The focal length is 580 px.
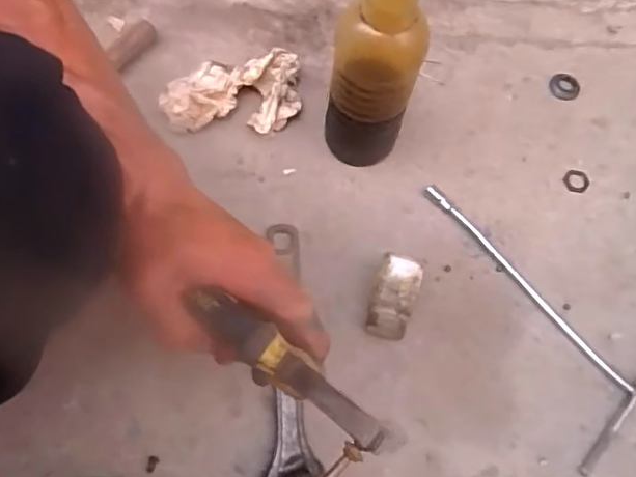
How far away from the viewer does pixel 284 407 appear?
51.1cm

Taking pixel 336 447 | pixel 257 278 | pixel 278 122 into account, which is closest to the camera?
pixel 257 278

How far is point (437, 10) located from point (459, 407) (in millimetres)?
450

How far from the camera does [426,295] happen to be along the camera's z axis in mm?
568

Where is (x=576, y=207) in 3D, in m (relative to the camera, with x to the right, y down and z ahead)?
(0.265, -0.032, 0.607)

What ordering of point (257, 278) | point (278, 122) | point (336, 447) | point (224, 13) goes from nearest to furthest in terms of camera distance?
point (257, 278), point (336, 447), point (278, 122), point (224, 13)

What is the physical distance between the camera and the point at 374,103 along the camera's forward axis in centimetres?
50.3

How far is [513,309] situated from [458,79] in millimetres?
269

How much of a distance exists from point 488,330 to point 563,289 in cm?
8.7

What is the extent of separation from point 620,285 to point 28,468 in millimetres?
571

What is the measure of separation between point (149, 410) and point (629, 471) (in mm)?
424

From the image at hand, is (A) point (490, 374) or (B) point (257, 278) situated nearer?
(B) point (257, 278)

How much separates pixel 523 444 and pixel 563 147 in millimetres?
314

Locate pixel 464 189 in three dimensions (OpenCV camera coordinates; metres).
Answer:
(0.151, -0.051, 0.609)

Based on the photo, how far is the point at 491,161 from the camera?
622 millimetres

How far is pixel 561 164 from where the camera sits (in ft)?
2.054

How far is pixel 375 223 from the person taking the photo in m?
0.596

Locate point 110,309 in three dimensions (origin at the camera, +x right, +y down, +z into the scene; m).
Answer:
(-0.189, 0.065, 0.528)

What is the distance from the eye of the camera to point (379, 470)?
1.656 ft

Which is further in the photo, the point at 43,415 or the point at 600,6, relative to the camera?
the point at 600,6

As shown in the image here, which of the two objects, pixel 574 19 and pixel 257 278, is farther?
pixel 574 19

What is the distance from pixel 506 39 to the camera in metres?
0.681

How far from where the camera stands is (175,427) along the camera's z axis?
0.512 m
